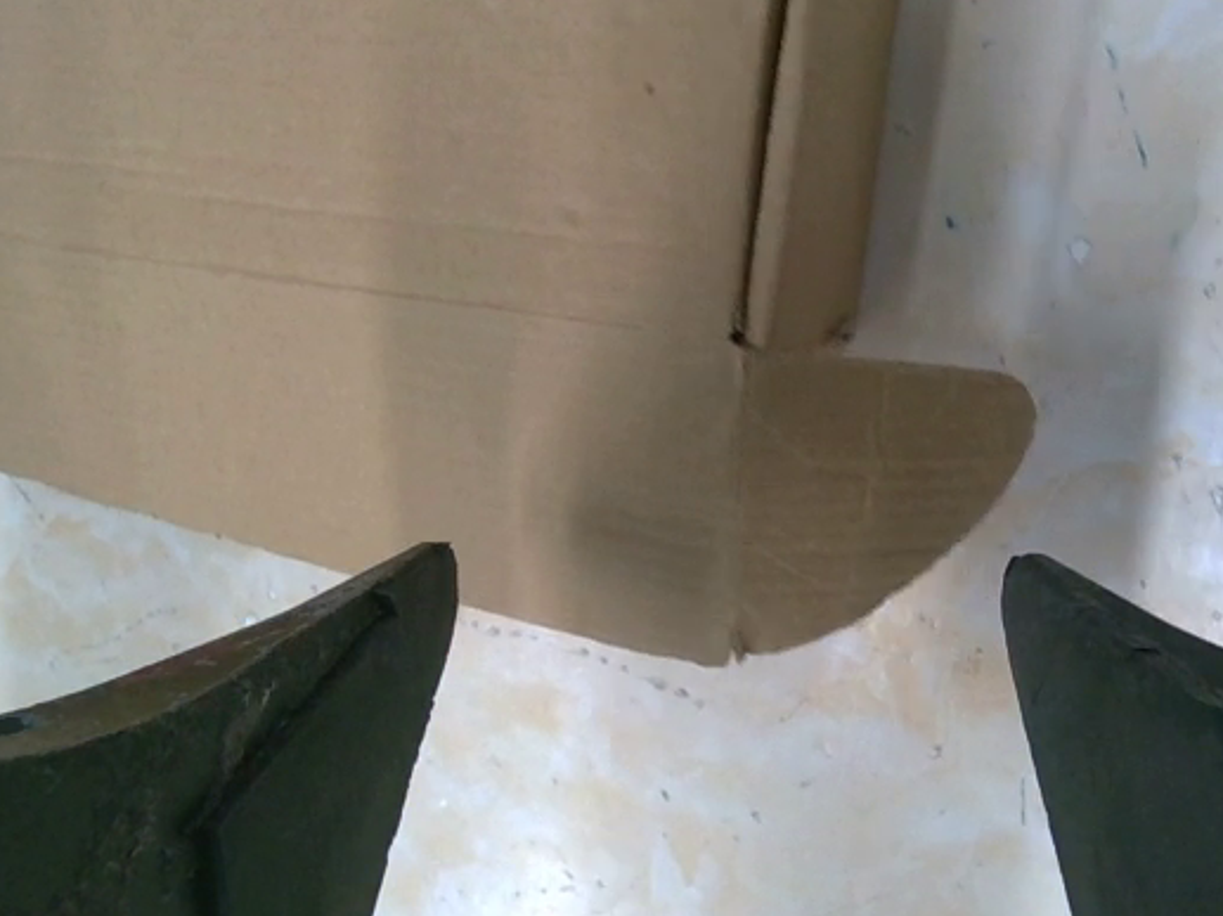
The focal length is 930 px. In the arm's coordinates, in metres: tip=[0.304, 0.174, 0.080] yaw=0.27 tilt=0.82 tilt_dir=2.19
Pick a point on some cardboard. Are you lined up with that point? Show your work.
Cardboard: pixel (429, 209)
Spot straight below the gripper: (729, 574)
Offset right in the image ≈ -0.054 m
Offset up in the image ≈ 0.061 m
Image right, in the arm's axes = (cos(yaw), sin(yaw)) = (cos(0.27), sin(0.27)) = (0.964, 0.267)
Image up, in the arm's axes = (-sin(yaw), cos(yaw)) = (-0.267, 0.964)
Move = offset right * image right + offset up * image up = -0.054 * (0.964, 0.267) + 0.061 * (-0.267, 0.964) = (-0.068, 0.044) m
Goal = tip + move = (0.304, 0.174) + (-0.068, 0.044) = (0.236, 0.218) m
Length of the move = sqrt((-0.068)^2 + 0.044^2) = 0.081 m
Lined up (within 0.02 m)? 0.081 >= 0.02, so no
